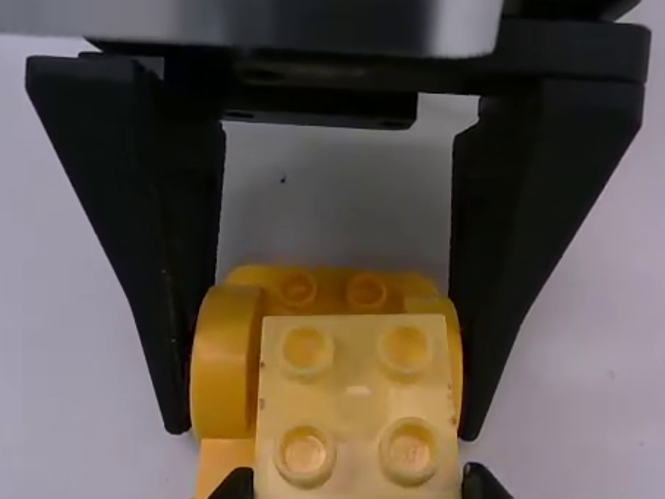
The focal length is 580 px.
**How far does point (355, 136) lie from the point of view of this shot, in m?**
0.187m

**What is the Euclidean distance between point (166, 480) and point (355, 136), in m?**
0.115m

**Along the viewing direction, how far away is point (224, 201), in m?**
0.175m

